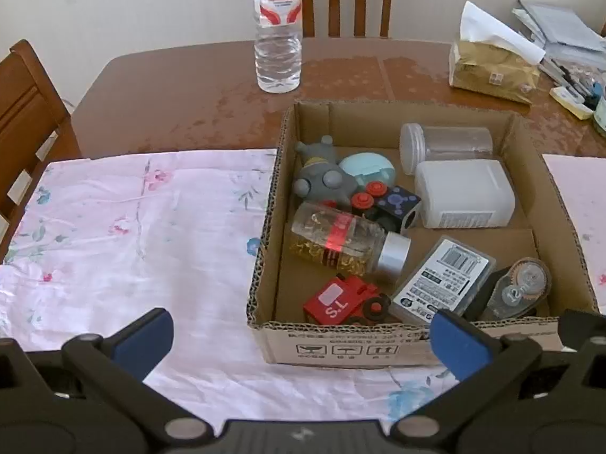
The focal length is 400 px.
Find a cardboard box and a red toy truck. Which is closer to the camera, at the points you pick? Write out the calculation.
Cardboard box: pixel (349, 348), depth ≈ 25.1 cm
Red toy truck: pixel (341, 301), depth ≈ 28.0 cm
Depths: 25.1 < 28.0
Closer to the camera: cardboard box
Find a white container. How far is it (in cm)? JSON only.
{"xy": [463, 193], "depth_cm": 32.3}
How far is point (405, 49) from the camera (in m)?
0.60
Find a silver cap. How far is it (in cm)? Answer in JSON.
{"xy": [394, 255], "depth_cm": 28.6}
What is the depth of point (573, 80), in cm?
53.5
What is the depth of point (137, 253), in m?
0.35
